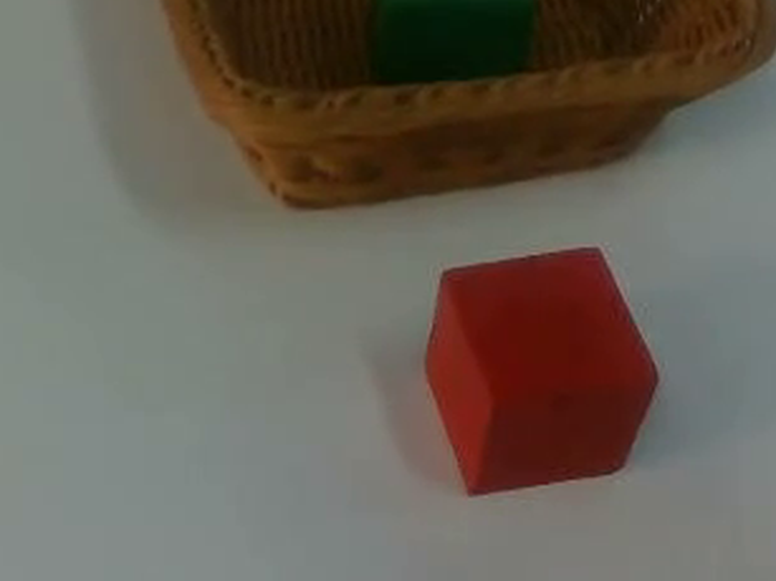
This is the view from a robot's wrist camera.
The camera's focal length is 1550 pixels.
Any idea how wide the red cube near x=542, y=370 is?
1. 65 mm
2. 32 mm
1.
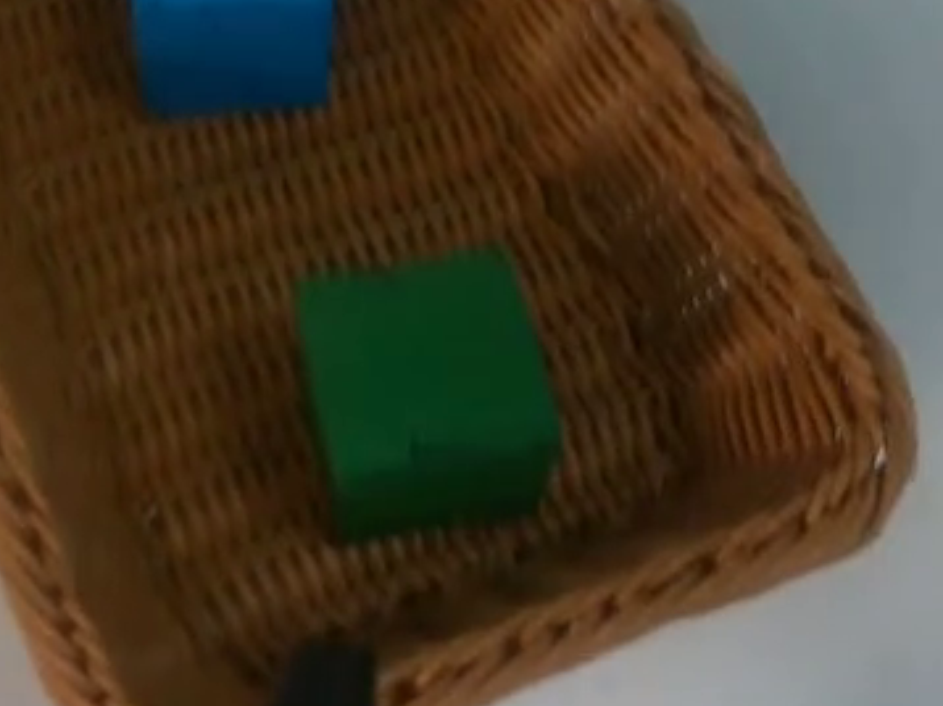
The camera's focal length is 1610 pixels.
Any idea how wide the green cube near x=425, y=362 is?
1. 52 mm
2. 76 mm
1.
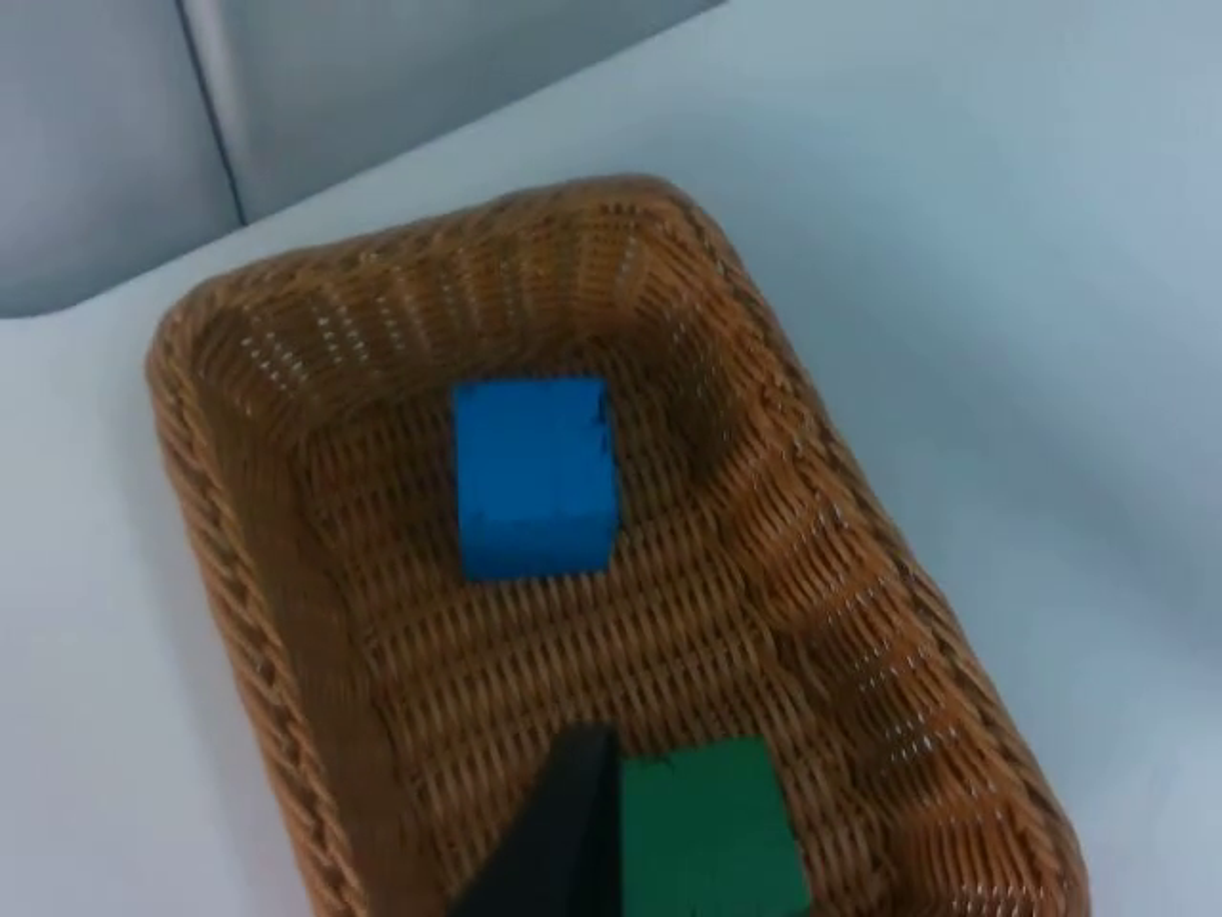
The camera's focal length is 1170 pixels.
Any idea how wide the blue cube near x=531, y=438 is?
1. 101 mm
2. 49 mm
2.
